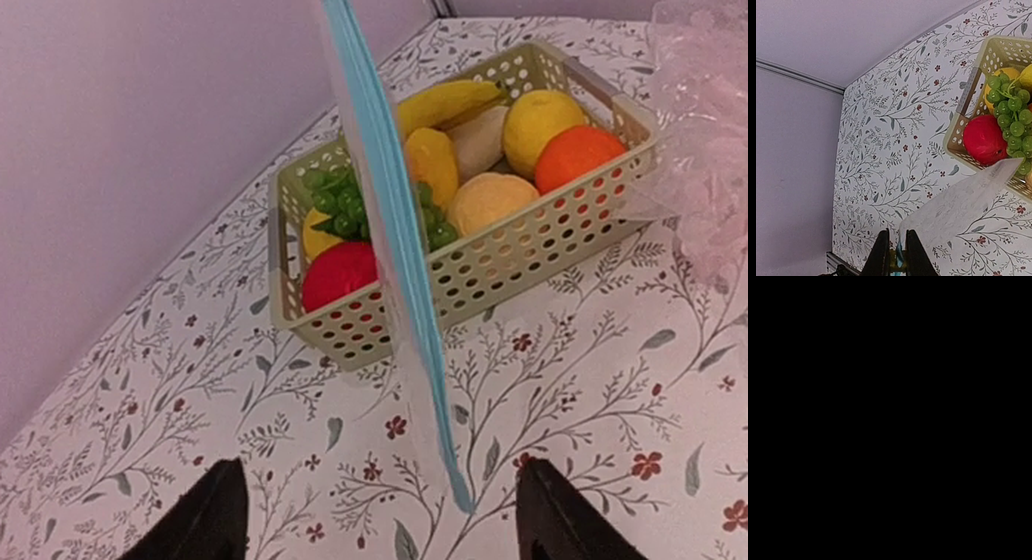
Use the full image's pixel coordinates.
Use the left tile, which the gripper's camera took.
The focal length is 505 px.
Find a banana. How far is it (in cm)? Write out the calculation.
Position in the image: (445, 104)
Opposite edges: (441, 83), (455, 125)
Size in the image = sqrt((455 - 441)^2 + (125 - 83)^2) = 44 px
Actual size: about 3.7 cm
Distance from the camera = focal length * actual size / size in the image = 505 * 3.7 / 44 = 42.5 cm
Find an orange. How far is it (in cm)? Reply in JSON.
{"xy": [576, 154], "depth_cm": 32.6}
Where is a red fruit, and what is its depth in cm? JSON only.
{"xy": [340, 275], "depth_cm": 34.9}
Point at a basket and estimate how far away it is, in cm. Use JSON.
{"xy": [548, 236], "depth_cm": 32.6}
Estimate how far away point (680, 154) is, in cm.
25.9
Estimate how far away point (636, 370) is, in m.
0.279
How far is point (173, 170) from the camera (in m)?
0.633
